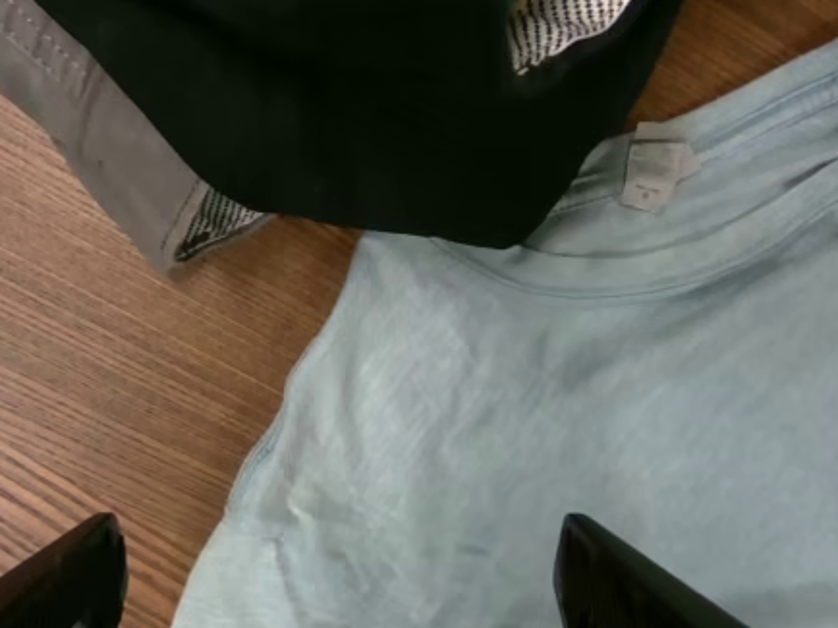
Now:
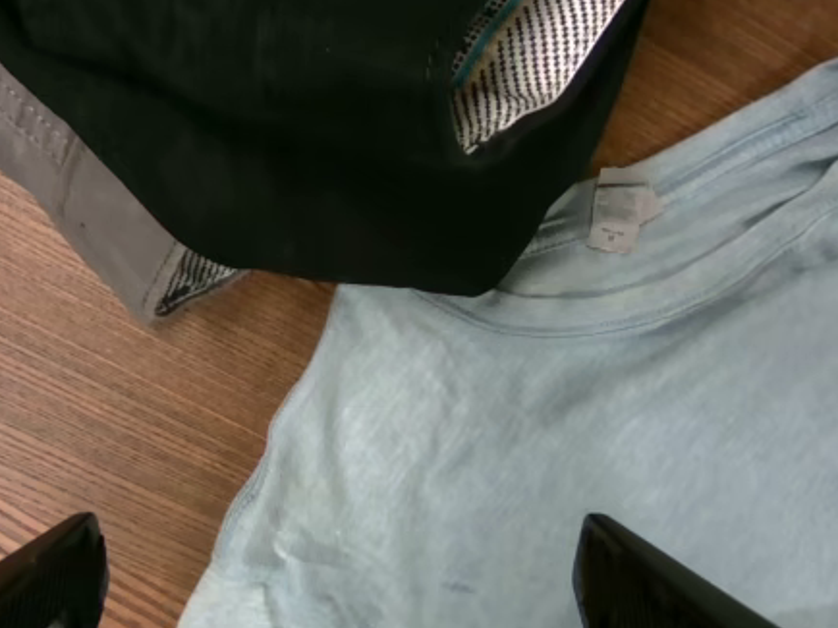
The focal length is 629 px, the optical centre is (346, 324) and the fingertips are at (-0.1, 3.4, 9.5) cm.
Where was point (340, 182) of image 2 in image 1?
[374, 118]
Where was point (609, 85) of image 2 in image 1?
[660, 23]
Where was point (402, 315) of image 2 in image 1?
[426, 271]
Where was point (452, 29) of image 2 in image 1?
out of view
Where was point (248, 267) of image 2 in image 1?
[273, 211]
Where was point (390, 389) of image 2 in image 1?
[411, 346]
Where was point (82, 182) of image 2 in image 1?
[100, 117]
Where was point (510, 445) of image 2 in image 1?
[532, 407]
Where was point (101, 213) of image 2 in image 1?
[120, 150]
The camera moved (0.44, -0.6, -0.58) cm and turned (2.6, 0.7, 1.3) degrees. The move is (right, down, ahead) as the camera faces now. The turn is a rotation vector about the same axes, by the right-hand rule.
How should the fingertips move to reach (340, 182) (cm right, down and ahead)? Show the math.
In image 1: (374, 118)
Lens distortion: small
With the camera's turn undone = (374, 118) rotated by (-2.6, -0.7, -1.3) degrees = (362, 149)
Disparity in y = 149 - 182 = -33 px
Pixels from centre = 149 - 324 = -175 px
Depth = (focal length · move down - pixels from centre · move ahead) / disparity = (629 · (-0.6) - (-175) · (-0.58)) / (-33) = (-377.4 - 101.5) / (-33) = -478.9 / (-33) = 14.5 cm
Right of the camera = (x - centre x) · depth / focal length = (340 - 346) · 14.5 / 629 = -0.1 cm
Down from the camera = (y - centre y) · depth / focal length = (182 - 324) · 14.5 / 629 = -3.3 cm
Offset = (right, down, depth) - fingertips = (-0.1, -3.3, 14.5) - (-0.1, 3.4, 9.5) = (0.0, -6.7, 5.0) cm
Between the fingers? no
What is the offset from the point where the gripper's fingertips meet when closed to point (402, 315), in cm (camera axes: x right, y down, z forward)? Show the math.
In image 1: (426, 271)
Lens distortion: small
With the camera's turn undone = (426, 271) rotated by (-2.6, -0.7, -1.3) degrees = (417, 298)
Disparity in y = 298 - 315 = -17 px
Pixels from centre = 298 - 324 = -26 px
Depth = (focal length · move down - pixels from centre · move ahead) / disparity = (629 · (-0.6) - (-26) · (-0.58)) / (-17) = (-377.4 - 15.08) / (-17) = -392.48 / (-17) = 23.1 cm
Right of the camera = (x - centre x) · depth / focal length = (402 - 346) · 23.1 / 629 = 2.1 cm
Down from the camera = (y - centre y) · depth / focal length = (315 - 324) · 23.1 / 629 = -0.3 cm
Offset = (right, down, depth) - fingertips = (2.1, -0.3, 23.1) - (-0.1, 3.4, 9.5) = (2.2, -3.7, 13.6) cm
Between the fingers? no
